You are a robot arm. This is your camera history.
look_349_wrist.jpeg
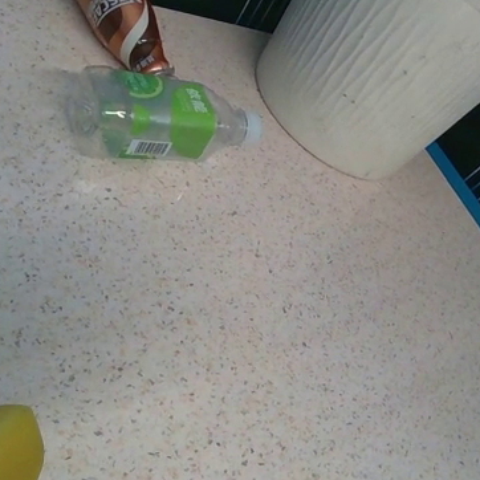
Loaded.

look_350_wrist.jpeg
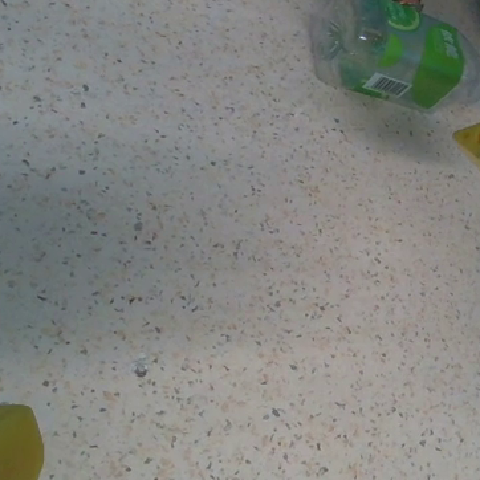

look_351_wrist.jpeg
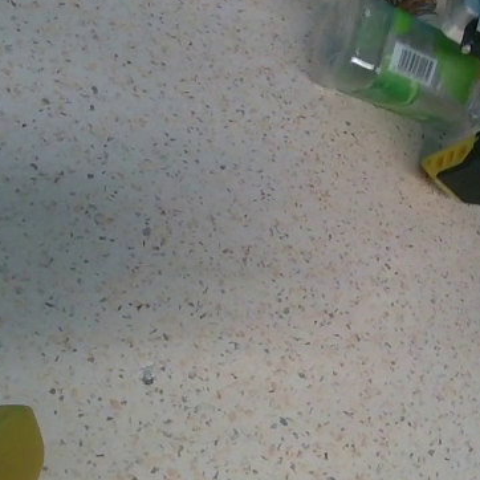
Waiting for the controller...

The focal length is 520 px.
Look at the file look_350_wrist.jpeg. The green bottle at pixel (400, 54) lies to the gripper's right.
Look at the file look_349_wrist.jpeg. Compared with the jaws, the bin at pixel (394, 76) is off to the right.
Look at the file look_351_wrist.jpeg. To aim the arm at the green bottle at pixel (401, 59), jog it 6.5 cm right and 3.0 cm up.
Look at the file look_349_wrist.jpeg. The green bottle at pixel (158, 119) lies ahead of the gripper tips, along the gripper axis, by 31.8 cm.
